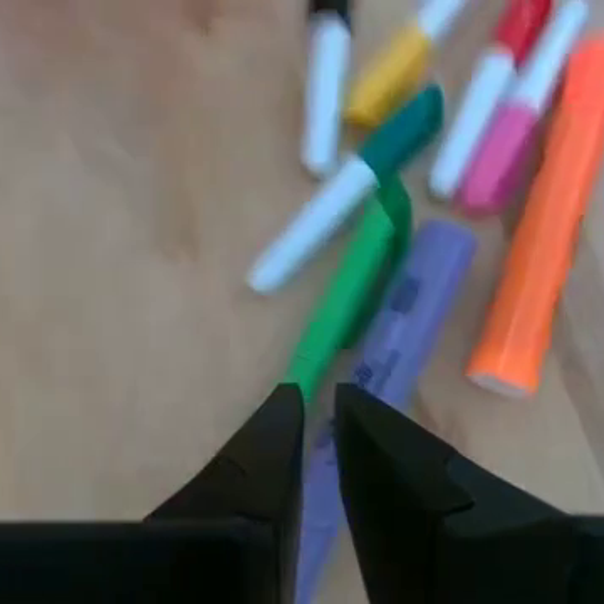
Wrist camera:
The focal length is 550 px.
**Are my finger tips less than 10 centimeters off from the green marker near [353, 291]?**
yes

